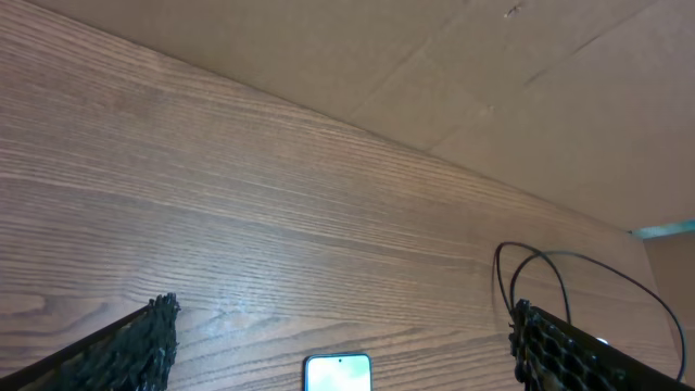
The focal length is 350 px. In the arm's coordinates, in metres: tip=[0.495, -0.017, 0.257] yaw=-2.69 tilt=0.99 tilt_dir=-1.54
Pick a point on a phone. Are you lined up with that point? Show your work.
Phone: at (337, 373)
Spot straight below the gripper: (183, 338)
Gap right in the picture ≈ 0.147 m
Gap up in the picture ≈ -0.029 m
Picture right, in the arm's axes = (cos(yaw), sin(yaw)) = (cos(-2.69), sin(-2.69)) = (-0.900, -0.436)
Picture up, in the arm's axes = (-sin(yaw), cos(yaw)) = (0.436, -0.900)
Move = gap right × picture right + gap up × picture up = 0.147 × (-0.900, -0.436) + (-0.029) × (0.436, -0.900) = (-0.145, -0.038) m
Goal = tip + move = (0.495, -0.017) + (-0.145, -0.038) = (0.350, -0.055) m
Distance to move = √((-0.145)² + (-0.038)²) = 0.150 m
Lined up (within 0.02 m)? 0.150 ≥ 0.02, so no
